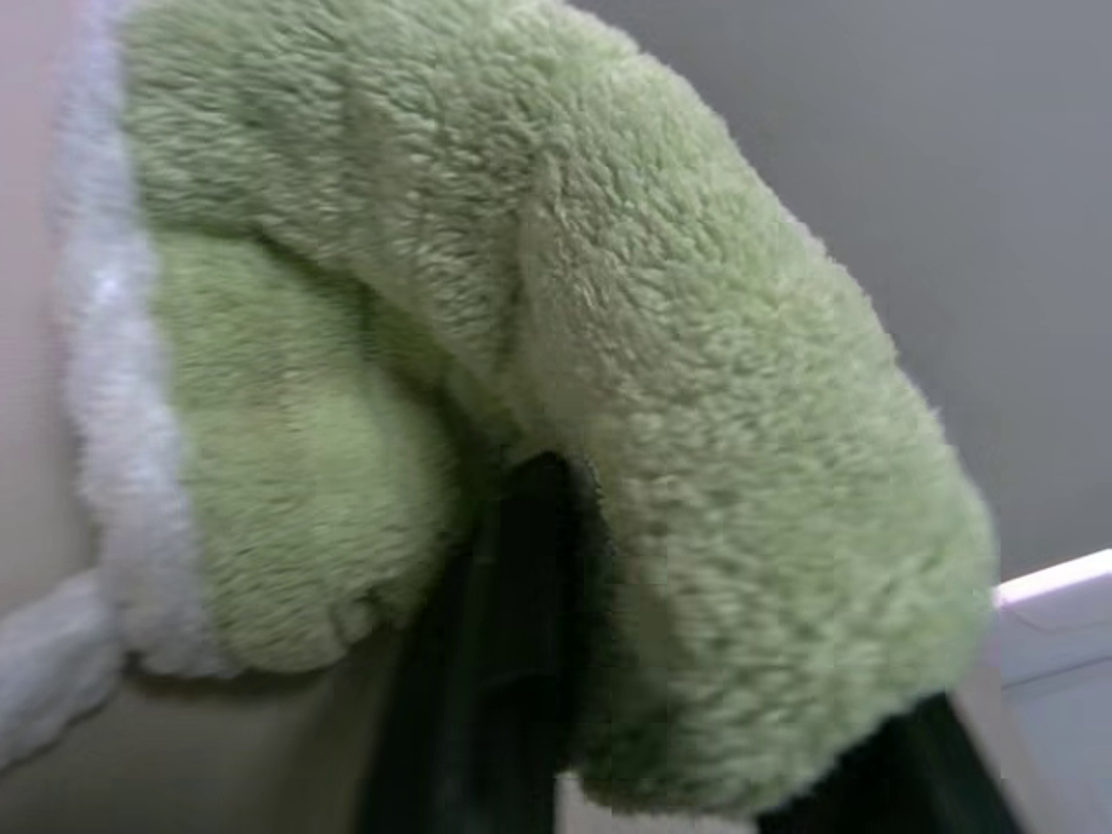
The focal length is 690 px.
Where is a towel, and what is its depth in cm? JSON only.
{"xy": [695, 402], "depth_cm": 6.0}
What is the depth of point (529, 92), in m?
0.072
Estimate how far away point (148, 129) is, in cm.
7.8
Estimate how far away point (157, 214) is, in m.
0.082
